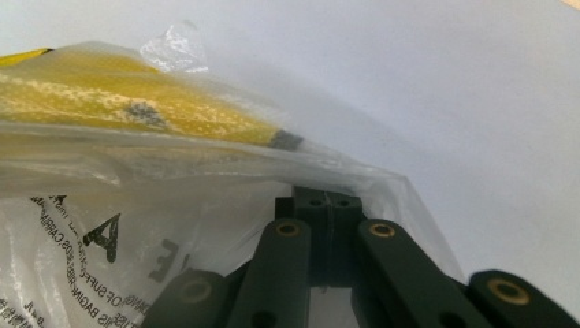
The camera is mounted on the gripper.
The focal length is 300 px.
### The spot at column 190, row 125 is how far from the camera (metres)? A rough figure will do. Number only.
0.13

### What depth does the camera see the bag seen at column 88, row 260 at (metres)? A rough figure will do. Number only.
0.12

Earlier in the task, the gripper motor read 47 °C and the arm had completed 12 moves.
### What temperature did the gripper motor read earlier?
The gripper motor read 47 °C.

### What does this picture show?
It shows a black robot gripper at a clear plastic bag that has a yellow item in it or under it, against a pale surface.

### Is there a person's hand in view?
No, there isn't.

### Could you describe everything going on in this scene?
A dark gripper with brass-coloured rings at its joints is closed at the edge of a clear plastic bag with printed lettering on it. Something yellow with dark patches shows through the plastic on the left. The surface behind is plain and pale.

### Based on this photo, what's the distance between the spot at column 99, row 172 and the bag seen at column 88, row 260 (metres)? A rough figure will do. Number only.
0.04

